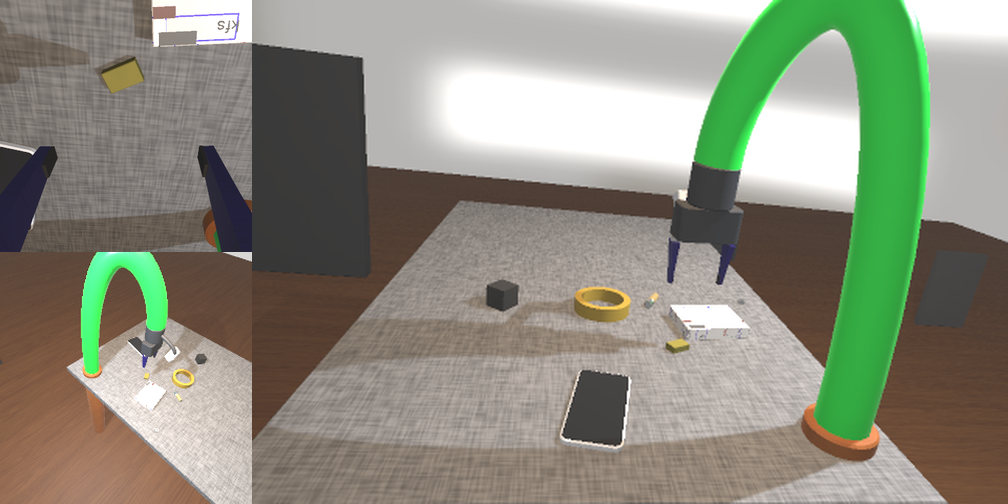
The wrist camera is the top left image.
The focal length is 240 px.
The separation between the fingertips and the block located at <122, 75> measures 4.0 inches.
